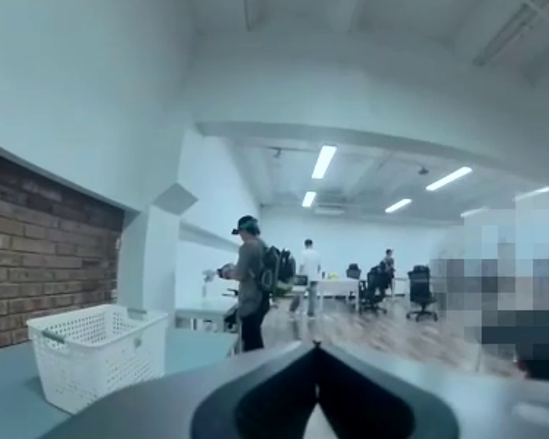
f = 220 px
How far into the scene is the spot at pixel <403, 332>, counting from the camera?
Its depth is about 312.1 cm.
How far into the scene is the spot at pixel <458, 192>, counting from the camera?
Maybe 418.3 cm.
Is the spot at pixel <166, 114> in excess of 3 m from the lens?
No.
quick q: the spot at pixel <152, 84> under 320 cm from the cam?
Yes.
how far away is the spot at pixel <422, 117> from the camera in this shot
I'd estimate 153.1 cm.
